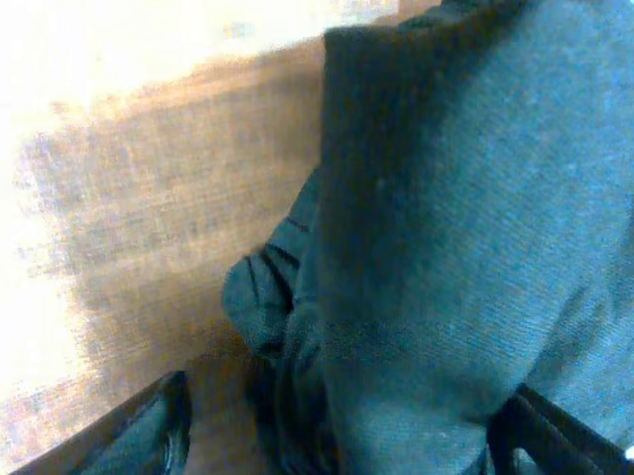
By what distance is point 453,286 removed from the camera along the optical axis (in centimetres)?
6.7

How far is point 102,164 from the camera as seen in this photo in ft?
0.293

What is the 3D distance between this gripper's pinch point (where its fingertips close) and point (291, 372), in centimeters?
1.3

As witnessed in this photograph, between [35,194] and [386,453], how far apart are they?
0.081m

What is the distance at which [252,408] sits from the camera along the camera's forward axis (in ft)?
0.369

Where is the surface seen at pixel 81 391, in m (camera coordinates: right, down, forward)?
(-0.050, 0.033, 0.094)

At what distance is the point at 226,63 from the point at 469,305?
0.073 meters

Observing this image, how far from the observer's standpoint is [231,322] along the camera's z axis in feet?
0.345

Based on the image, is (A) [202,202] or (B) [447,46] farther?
(A) [202,202]

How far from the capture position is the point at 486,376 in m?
0.072

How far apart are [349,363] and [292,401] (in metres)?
0.032

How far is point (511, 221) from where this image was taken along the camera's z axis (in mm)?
68

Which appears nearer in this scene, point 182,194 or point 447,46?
point 447,46

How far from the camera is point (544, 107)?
0.221 feet

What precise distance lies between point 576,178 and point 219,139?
0.074 m

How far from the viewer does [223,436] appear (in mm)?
110

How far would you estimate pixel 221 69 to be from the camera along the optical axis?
0.097m

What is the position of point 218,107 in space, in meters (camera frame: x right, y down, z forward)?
(-0.022, -0.029, 0.098)

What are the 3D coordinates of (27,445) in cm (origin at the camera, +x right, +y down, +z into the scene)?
(-5.9, 4.2, 9.1)

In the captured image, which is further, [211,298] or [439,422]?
[211,298]

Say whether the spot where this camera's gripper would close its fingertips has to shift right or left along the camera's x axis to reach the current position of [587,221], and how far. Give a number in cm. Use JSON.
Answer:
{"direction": "right", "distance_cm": 4.5}

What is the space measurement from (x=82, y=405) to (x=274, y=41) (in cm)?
9.2

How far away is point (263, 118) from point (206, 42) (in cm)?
2.0

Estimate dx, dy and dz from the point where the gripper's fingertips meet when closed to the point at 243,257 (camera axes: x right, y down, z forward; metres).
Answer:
(-0.024, -0.030, 0.011)
